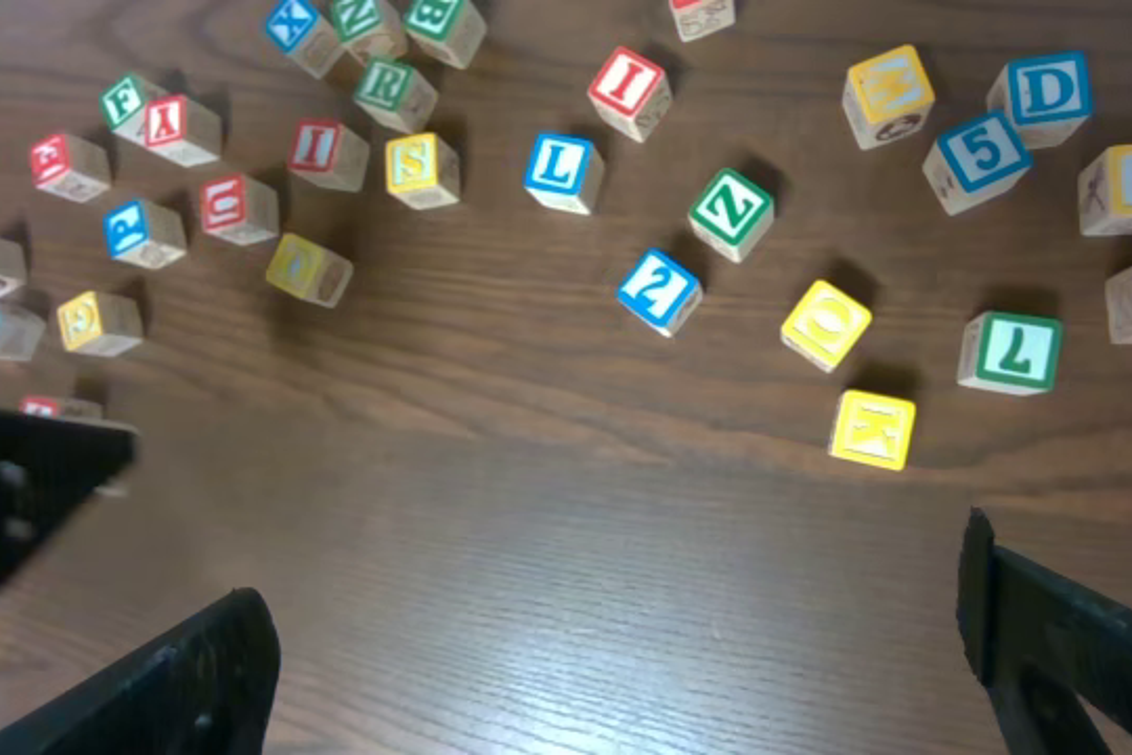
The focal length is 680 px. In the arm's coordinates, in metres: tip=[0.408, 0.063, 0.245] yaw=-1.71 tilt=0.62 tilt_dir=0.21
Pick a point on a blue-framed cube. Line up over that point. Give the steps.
Blue-framed cube: pixel (659, 294)
Where the gripper would land: (718, 519)
Gap right in the image ≈ -0.023 m
Gap up in the image ≈ 0.107 m
Image right, in the arm's axes = (cos(yaw), sin(yaw)) = (cos(-1.71), sin(-1.71)) = (-0.139, -0.990)
Image up, in the arm's axes = (-sin(yaw), cos(yaw)) = (0.990, -0.139)
Move = gap right * image right + gap up * image up = -0.023 * (-0.139, -0.990) + 0.107 * (0.990, -0.139) = (0.109, 0.008) m
Goal = tip + move = (0.408, 0.063) + (0.109, 0.008) = (0.517, 0.071) m
Length of the move = sqrt(0.109^2 + 0.008^2) = 0.109 m
Lined up before moving (within 0.02 m)? 0.109 >= 0.02, so no
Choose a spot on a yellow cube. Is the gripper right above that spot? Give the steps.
Yellow cube: pixel (875, 422)
Where the gripper would land: (718, 519)
Gap right in the image ≈ 0.071 m
Gap up in the image ≈ 0.045 m
Image right, in the arm's axes = (cos(yaw), sin(yaw)) = (cos(-1.71), sin(-1.71)) = (-0.139, -0.990)
Image up, in the arm's axes = (-sin(yaw), cos(yaw)) = (0.990, -0.139)
Move = gap right * image right + gap up * image up = 0.071 * (-0.139, -0.990) + 0.045 * (0.990, -0.139) = (0.035, -0.077) m
Goal = tip + move = (0.408, 0.063) + (0.035, -0.077) = (0.443, -0.014) m
Length of the move = sqrt(0.035^2 + (-0.077)^2) = 0.085 m
Lined up (within 0.02 m)? 0.085 >= 0.02, so no
